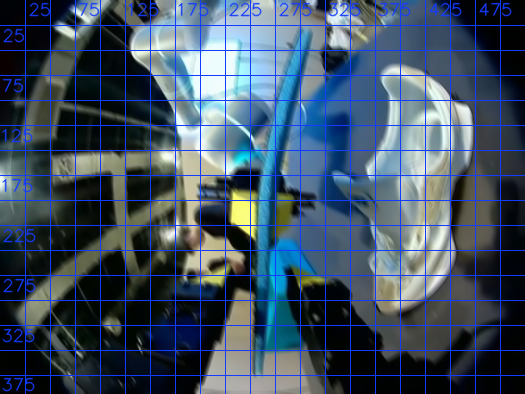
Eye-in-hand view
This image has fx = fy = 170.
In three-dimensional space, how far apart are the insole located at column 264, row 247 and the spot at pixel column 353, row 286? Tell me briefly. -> 33.0 centimetres or so.
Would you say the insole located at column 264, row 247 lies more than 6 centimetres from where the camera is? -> yes
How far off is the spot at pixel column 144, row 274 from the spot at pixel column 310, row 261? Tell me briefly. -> roughly 545.3 centimetres
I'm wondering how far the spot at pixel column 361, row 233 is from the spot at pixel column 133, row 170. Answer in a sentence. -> The distance is about 494.5 centimetres.
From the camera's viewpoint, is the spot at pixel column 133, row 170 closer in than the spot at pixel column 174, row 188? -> yes
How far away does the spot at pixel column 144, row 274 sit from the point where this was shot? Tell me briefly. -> Approximately 401.3 centimetres.
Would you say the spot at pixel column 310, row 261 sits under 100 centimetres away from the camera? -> yes
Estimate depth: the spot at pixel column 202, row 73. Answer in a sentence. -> It's roughly 122.4 centimetres from the lens.
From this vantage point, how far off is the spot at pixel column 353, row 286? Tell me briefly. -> Estimated at 29.4 centimetres.
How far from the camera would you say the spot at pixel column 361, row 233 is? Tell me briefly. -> About 30.2 centimetres from the camera.
